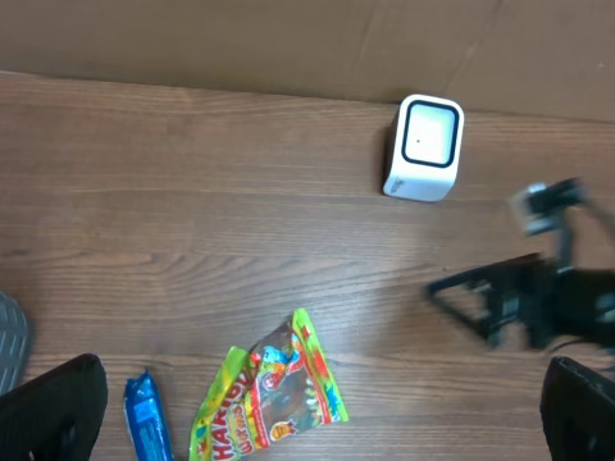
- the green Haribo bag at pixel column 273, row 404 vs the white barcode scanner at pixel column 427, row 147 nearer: the green Haribo bag
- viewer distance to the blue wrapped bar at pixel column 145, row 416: 43.3cm
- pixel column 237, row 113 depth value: 61.0cm
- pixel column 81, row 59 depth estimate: 58.0cm
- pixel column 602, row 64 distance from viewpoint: 56.4cm
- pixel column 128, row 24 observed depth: 52.7cm
